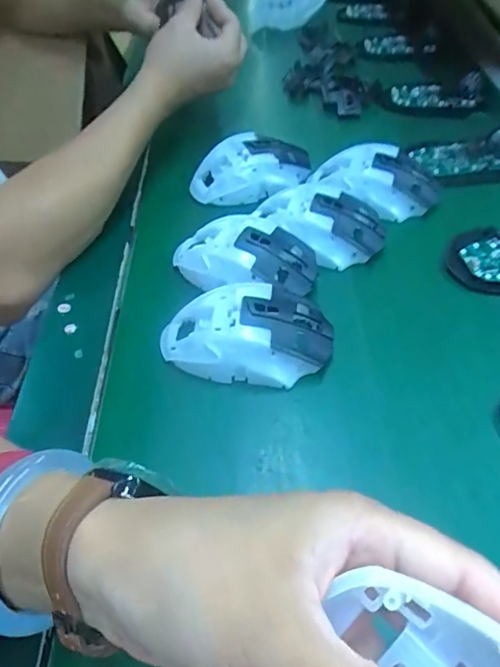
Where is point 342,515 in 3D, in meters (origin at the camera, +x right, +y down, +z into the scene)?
(0.029, 0.057, 0.157)

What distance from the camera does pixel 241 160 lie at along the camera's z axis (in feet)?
1.487

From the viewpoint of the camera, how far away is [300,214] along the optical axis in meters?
0.402

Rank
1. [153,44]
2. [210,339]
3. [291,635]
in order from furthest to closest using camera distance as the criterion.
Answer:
[153,44] > [210,339] > [291,635]

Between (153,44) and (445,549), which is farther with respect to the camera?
(153,44)

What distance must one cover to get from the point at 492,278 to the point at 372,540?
28.9 centimetres

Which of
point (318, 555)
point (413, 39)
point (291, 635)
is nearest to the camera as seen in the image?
point (291, 635)

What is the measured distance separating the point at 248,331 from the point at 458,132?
40.1 centimetres

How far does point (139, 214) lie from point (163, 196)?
1.51 inches

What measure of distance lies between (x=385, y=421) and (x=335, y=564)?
0.184m

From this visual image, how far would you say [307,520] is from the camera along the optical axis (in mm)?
154

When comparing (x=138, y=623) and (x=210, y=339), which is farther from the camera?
(x=210, y=339)

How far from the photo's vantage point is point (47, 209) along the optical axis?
1.236 ft

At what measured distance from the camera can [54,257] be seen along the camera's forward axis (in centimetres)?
39.5

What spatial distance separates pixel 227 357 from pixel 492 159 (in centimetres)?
34.0

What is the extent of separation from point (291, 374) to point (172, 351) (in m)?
0.083

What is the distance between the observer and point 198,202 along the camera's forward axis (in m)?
0.463

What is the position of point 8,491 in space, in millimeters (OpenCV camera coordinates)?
(-91, 60, 189)

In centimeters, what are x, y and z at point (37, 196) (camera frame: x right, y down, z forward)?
(-16.0, -10.4, 37.7)

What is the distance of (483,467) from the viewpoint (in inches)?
11.84

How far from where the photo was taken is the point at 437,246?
41.0 centimetres

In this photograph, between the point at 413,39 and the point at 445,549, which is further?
the point at 413,39

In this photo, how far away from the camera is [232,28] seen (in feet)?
1.625
